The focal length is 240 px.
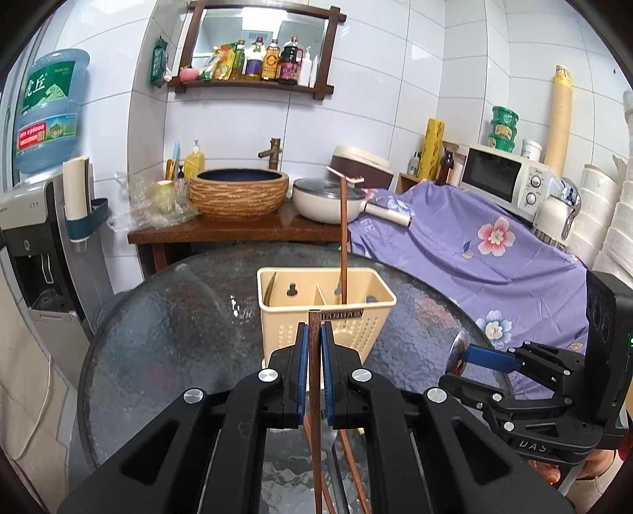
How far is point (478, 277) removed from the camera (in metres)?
0.71

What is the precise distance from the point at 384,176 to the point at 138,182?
1027mm

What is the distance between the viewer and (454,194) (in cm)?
95.8

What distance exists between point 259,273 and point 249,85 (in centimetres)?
102.8

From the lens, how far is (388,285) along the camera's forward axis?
0.58 metres

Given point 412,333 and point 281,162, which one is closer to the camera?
point 412,333

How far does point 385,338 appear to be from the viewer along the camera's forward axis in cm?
42.1

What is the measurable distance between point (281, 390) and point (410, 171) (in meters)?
1.48

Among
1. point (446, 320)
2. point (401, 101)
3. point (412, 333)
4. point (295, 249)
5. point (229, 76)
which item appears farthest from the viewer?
point (401, 101)

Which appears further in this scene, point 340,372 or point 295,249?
point 295,249

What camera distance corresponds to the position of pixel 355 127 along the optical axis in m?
1.12

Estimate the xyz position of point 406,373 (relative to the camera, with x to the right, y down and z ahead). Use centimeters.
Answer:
(14.7, 17.5, 34.8)

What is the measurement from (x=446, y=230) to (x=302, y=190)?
0.61 meters

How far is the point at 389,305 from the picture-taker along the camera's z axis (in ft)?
0.81

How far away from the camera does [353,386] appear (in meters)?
0.07

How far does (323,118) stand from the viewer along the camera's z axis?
1054 millimetres

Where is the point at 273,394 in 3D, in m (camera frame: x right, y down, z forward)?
(-0.014, 0.041, 0.070)
